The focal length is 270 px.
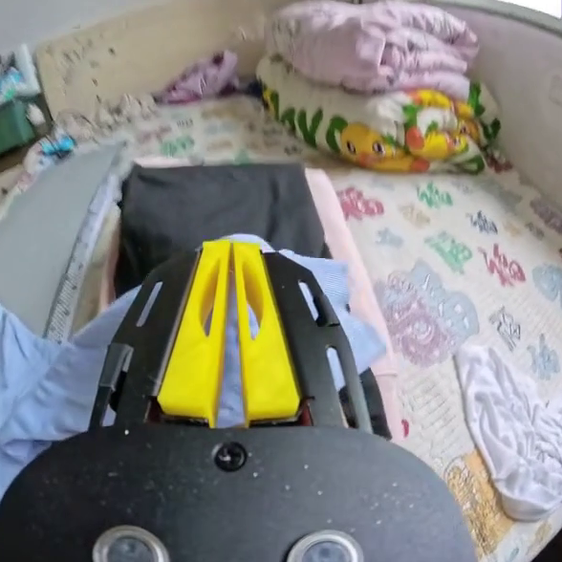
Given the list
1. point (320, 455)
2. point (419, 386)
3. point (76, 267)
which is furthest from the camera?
point (76, 267)

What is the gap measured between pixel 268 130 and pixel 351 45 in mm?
478

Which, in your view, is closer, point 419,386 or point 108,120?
point 419,386

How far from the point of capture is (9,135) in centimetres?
87.2

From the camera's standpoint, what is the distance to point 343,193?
62.0 centimetres

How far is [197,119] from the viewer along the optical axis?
1.007 meters

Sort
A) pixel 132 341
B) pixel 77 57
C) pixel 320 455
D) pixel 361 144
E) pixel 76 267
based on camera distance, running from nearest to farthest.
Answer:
pixel 320 455
pixel 132 341
pixel 76 267
pixel 361 144
pixel 77 57

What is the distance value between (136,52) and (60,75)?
0.504 m

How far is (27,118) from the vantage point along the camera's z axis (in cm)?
91.3

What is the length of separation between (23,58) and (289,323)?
206.2 centimetres

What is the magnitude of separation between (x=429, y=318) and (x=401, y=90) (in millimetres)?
549

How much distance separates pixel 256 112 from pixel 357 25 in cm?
68.1

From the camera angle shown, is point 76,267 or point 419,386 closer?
point 419,386

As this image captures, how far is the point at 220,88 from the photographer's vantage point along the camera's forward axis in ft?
3.917

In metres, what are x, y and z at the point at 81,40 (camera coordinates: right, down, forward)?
(-1.110, -1.388, 0.874)

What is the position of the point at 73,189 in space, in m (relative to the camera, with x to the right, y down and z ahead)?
(-0.661, -0.282, 0.666)

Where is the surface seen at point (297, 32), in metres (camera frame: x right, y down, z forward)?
(0.096, -0.839, 0.690)

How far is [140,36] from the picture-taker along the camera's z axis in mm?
1006

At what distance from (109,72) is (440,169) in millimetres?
1756

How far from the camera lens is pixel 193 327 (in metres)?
0.078

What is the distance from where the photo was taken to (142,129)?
975 mm

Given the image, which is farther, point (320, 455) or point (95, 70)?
point (95, 70)

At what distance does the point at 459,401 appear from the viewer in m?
0.321
